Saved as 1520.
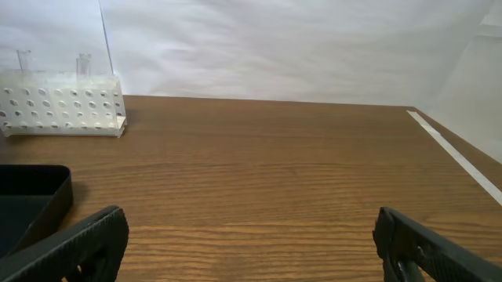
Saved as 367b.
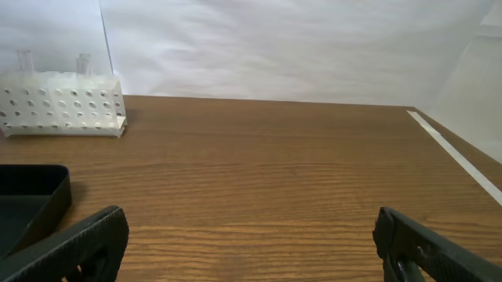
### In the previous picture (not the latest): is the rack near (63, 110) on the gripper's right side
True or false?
False.

